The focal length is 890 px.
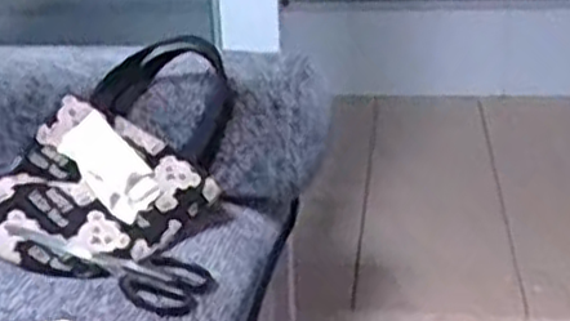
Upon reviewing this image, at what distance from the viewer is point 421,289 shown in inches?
59.29

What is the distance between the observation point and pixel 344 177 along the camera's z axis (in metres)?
1.781

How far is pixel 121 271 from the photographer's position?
80.4 centimetres

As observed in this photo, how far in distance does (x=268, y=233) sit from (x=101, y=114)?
224 mm

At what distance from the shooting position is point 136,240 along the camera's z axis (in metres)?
0.837

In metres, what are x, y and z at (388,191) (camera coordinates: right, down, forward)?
(0.212, 0.063, 1.805)

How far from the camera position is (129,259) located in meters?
0.826

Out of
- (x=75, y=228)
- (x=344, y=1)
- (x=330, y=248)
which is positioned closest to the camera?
(x=75, y=228)

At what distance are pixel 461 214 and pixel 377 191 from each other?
0.185 metres

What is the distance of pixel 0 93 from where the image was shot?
949 mm

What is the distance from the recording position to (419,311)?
141.2 centimetres

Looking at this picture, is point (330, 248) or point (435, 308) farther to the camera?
point (330, 248)

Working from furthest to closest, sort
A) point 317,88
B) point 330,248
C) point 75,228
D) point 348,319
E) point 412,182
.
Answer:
point 412,182, point 330,248, point 348,319, point 317,88, point 75,228

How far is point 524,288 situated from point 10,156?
2.879 ft

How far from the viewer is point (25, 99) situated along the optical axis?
0.952 meters

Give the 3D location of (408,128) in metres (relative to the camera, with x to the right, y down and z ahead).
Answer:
(0.267, -0.070, 1.919)

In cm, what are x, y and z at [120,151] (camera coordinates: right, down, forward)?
(-16.3, -0.9, 88.4)

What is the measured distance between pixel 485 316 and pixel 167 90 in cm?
68.6

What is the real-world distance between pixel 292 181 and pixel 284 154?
3.0cm

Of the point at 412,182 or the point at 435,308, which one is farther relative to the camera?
the point at 412,182

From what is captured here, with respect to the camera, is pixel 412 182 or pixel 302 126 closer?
pixel 302 126

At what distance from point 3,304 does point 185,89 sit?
286 millimetres

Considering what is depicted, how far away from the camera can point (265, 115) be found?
91.4 cm
